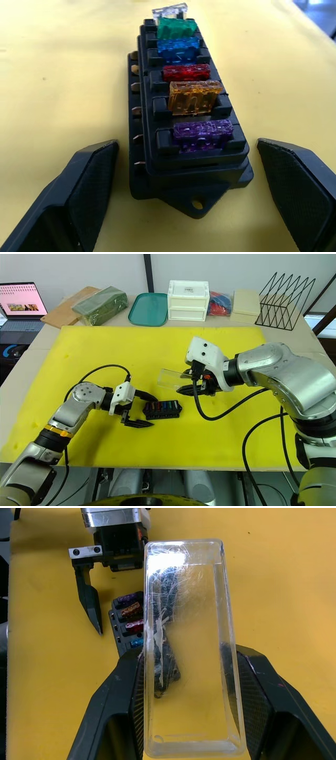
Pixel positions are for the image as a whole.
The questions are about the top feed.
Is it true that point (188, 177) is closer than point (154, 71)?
Yes

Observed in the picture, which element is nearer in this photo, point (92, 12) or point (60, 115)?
point (60, 115)

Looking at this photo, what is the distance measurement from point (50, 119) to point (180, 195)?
0.268ft

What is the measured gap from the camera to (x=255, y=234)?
0.083 metres

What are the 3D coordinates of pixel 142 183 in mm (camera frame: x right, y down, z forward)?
(-10, 24, 83)

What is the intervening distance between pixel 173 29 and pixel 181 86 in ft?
0.144

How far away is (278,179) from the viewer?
83 millimetres

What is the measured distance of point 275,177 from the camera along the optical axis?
8.5 cm

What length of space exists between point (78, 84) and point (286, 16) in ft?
0.685

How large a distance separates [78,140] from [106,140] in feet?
0.046

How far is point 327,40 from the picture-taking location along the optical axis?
180mm

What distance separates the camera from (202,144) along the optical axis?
7.6 cm

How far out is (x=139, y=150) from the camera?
0.092 m

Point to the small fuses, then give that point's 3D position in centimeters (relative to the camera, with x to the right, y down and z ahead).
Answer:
[185, 73], at (0.8, -2.4, 9.7)

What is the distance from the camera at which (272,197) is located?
0.302ft

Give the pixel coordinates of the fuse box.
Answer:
(186, 120)

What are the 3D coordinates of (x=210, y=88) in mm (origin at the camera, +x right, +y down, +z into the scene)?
(18, -15, 85)

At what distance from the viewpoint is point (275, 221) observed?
0.284 feet

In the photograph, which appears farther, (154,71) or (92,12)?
(92,12)
